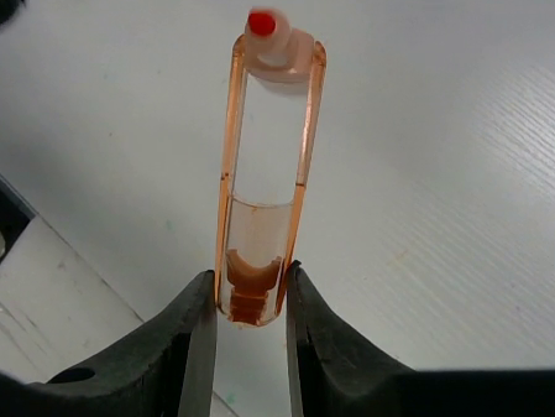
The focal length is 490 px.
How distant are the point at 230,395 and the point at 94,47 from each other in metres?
0.304

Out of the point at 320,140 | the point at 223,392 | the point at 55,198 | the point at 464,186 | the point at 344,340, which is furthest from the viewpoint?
the point at 55,198

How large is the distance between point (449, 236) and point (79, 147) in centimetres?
30.2

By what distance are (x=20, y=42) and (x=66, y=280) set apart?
21.4 centimetres

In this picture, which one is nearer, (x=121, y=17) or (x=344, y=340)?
(x=344, y=340)

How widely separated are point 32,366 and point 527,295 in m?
0.406

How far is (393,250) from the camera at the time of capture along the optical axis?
341mm

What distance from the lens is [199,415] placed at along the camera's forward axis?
0.350ft

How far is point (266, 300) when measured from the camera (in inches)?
5.88

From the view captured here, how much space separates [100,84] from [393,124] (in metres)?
0.240

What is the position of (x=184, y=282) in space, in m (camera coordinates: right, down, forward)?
(-0.073, 0.059, 0.385)

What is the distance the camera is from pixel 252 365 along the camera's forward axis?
37.0cm

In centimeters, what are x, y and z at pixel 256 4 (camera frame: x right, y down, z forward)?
(-1.6, -15.3, 36.8)

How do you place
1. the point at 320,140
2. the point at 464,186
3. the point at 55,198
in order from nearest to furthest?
the point at 464,186 < the point at 320,140 < the point at 55,198

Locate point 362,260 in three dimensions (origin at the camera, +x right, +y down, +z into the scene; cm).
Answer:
(6.0, 3.7, 34.7)

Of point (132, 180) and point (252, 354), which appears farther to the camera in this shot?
point (132, 180)

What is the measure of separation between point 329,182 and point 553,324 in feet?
0.567

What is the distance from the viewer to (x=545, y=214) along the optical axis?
12.38 inches

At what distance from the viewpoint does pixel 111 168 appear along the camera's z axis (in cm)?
40.1

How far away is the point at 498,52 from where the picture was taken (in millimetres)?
322

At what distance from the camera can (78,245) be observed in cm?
41.1

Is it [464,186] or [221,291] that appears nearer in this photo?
[221,291]

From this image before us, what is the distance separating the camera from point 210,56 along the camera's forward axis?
14.86 inches
